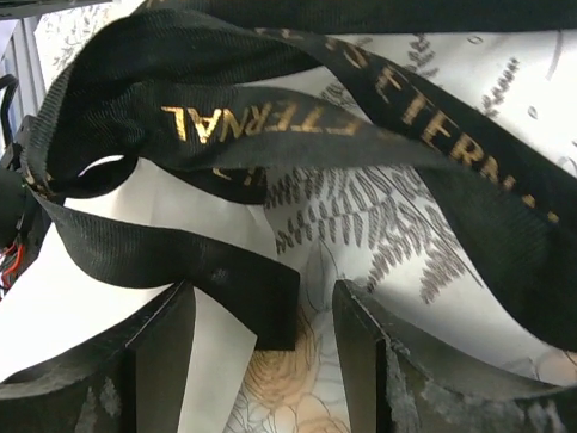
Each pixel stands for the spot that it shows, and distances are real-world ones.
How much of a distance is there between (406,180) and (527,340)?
5.7 centimetres

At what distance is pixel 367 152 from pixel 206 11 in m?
0.06

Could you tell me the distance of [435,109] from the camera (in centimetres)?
11.9

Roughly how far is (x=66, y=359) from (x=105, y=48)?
79 millimetres

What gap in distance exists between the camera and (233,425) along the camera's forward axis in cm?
17.4

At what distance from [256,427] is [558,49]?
0.495 ft

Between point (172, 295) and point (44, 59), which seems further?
point (44, 59)

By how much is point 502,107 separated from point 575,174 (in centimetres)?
2.7

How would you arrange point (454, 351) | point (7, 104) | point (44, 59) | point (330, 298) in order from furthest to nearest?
point (7, 104), point (44, 59), point (330, 298), point (454, 351)

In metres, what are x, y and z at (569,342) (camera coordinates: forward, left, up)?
(0.107, -0.063, -0.029)

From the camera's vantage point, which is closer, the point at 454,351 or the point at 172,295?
the point at 454,351

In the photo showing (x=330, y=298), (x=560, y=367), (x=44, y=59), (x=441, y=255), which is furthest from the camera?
(x=44, y=59)

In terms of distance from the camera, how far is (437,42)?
0.495 feet

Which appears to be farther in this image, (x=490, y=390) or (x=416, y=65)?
(x=416, y=65)

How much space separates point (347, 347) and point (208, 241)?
0.05 metres

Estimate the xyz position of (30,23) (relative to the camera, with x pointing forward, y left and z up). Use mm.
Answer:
(505, 284, 213)

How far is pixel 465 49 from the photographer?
0.14 m

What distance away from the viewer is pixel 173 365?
11.7 cm

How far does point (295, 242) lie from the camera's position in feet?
0.57

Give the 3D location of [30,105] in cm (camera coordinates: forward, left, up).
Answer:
(44.3, 25.0, 10.8)

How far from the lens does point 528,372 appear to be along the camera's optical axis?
4.47 inches

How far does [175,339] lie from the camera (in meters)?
0.12

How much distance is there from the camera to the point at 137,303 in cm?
13.8
